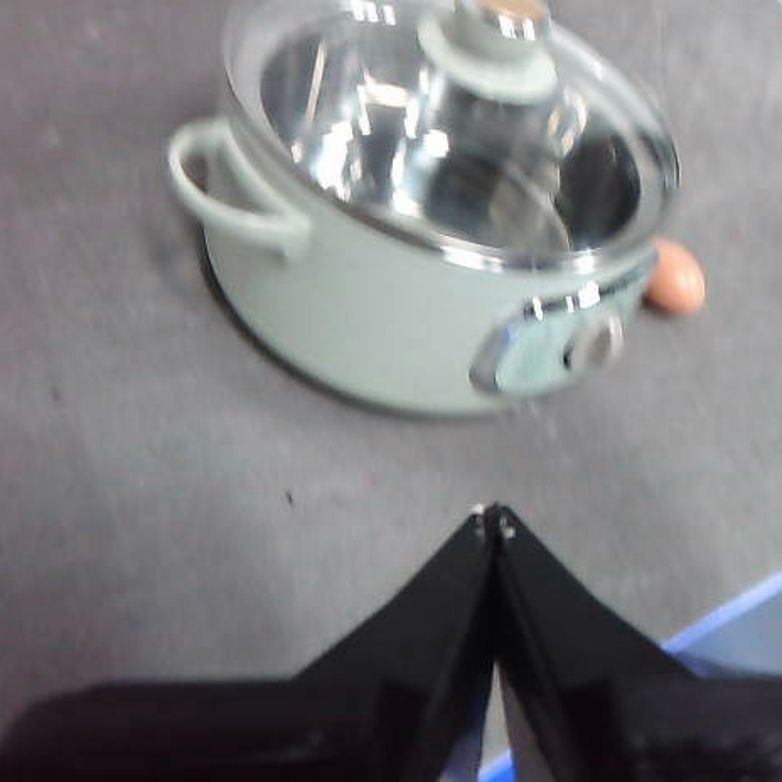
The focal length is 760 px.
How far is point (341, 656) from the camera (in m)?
0.083
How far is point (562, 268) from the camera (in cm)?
34.1
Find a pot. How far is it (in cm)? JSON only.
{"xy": [380, 294], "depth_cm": 33.8}
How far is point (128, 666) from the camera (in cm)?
31.6
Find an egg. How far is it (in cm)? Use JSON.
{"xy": [674, 278], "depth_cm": 54.9}
